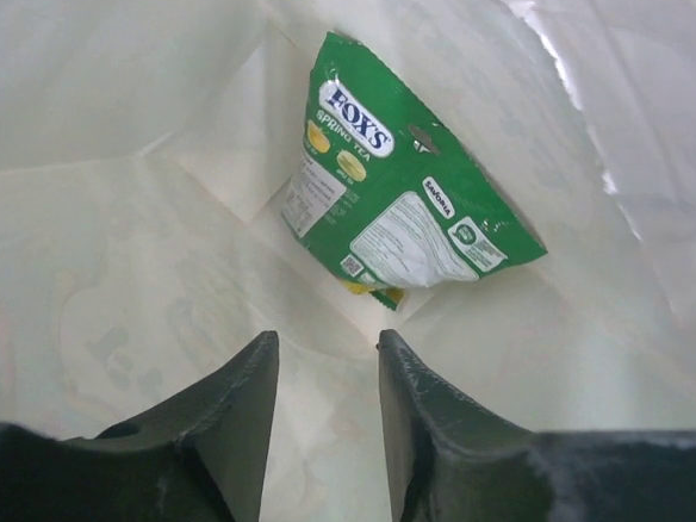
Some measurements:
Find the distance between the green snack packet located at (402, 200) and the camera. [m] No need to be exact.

That's 0.23 meters.

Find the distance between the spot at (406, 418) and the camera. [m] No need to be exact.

That's 0.08 meters.

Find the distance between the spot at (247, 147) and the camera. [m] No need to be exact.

That's 0.31 meters.

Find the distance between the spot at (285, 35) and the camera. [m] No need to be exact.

That's 0.29 meters.

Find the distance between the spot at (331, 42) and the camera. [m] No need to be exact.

That's 0.20 meters.

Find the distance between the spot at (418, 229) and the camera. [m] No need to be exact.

That's 0.24 meters.

